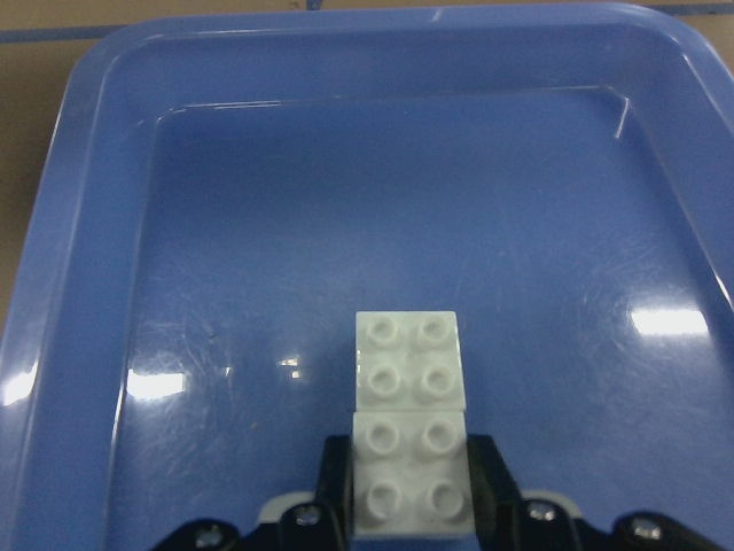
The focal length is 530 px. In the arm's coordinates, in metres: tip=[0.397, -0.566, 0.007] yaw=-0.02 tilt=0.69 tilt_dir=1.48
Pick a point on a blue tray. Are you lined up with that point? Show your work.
Blue tray: at (260, 178)
Where the gripper would land, going straight down: (408, 467)
Error right in the image ≈ -0.055 m
Error up in the image ≈ 0.119 m
Image right, in the arm's axes = (cos(yaw), sin(yaw)) = (cos(-0.02), sin(-0.02)) = (1.000, -0.020)
Image up, in the arm's axes = (-sin(yaw), cos(yaw)) = (0.020, 1.000)
Move = error right × image right + error up × image up = -0.055 × (1.000, -0.020) + 0.119 × (0.020, 1.000) = (-0.053, 0.120) m
Goal = tip + move = (0.397, -0.566) + (-0.053, 0.120) = (0.344, -0.446) m
Length of the move = √((-0.053)² + 0.120²) = 0.131 m
Lined up (within 0.02 m)? 0.131 ≥ 0.02, so no
